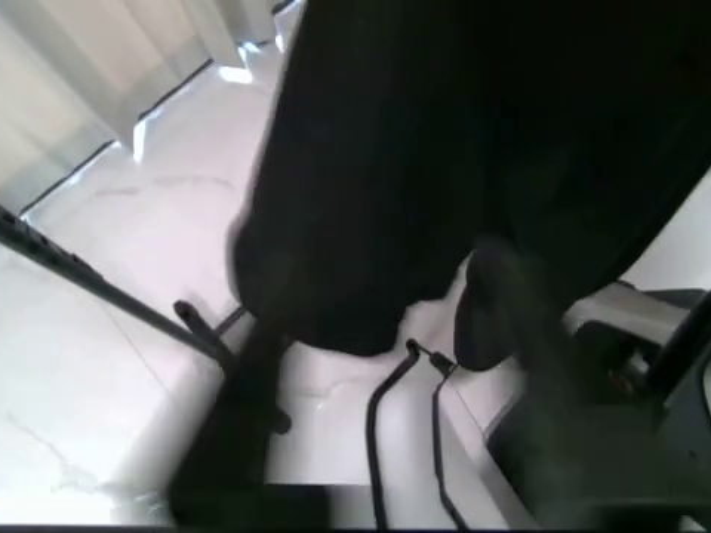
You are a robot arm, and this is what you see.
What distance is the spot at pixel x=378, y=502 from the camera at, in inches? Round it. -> Approximately 36 in.
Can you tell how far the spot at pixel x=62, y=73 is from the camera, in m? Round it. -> It's 1.14 m away.
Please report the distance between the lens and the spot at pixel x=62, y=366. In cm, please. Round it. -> The depth is 114 cm.
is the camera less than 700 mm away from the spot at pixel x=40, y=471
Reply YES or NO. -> NO
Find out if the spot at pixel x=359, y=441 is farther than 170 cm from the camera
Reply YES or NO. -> NO
